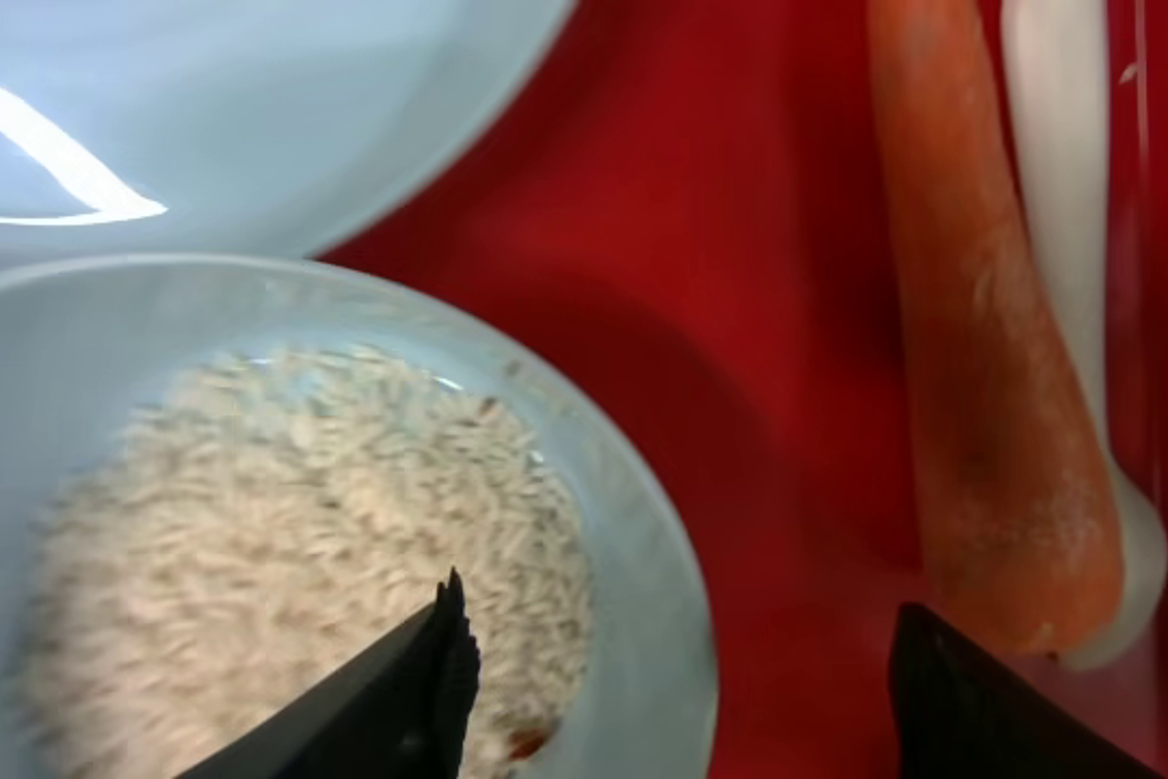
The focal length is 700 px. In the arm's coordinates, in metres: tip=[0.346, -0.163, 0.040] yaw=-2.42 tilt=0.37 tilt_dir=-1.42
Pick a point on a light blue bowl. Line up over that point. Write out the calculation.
Light blue bowl: at (111, 321)
Spot straight below the gripper: (636, 543)
Offset right in the image ≈ -0.079 m
Offset up in the image ≈ 0.042 m
Image right, in the arm's axes = (cos(yaw), sin(yaw)) = (cos(-2.42), sin(-2.42)) = (-0.751, -0.661)
Image up, in the arm's axes = (-sin(yaw), cos(yaw)) = (0.661, -0.751)
Move = offset right × image right + offset up × image up = -0.079 × (-0.751, -0.661) + 0.042 × (0.661, -0.751) = (0.087, 0.021) m
New position = tip + move = (0.346, -0.163) + (0.087, 0.021) = (0.433, -0.142) m
Length of the move = √(0.087² + 0.021²) = 0.089 m
Lined up to begin with (within 0.02 m)? 0.089 ≥ 0.02, so no
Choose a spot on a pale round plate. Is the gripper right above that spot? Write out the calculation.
Pale round plate: at (221, 126)
Spot straight below the gripper: (636, 543)
Offset right in the image ≈ -0.064 m
Offset up in the image ≈ 0.071 m
Image right, in the arm's axes = (cos(yaw), sin(yaw)) = (cos(-2.42), sin(-2.42)) = (-0.751, -0.661)
Image up, in the arm's axes = (-sin(yaw), cos(yaw)) = (0.661, -0.751)
Move = offset right × image right + offset up × image up = -0.064 × (-0.751, -0.661) + 0.071 × (0.661, -0.751) = (0.095, -0.011) m
New position = tip + move = (0.346, -0.163) + (0.095, -0.011) = (0.441, -0.174) m
Length of the move = √(0.095² + (-0.011)²) = 0.096 m
Lined up (within 0.02 m)? 0.096 ≥ 0.02, so no
